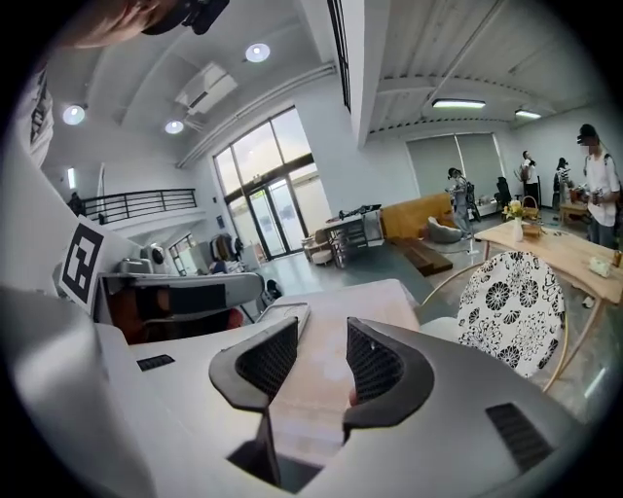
What's the depth of pixel <218, 218> in this frame? -> 4.44m
Can you tell how far pixel <215, 157> is from the camera? -> 4.13m
Going by depth from the camera, is pixel <394, 246> the nearer one relative to pixel <372, 179>? True or false? -> true
the camera and pixel <330, 131> less than 2m apart? True or false? -> false
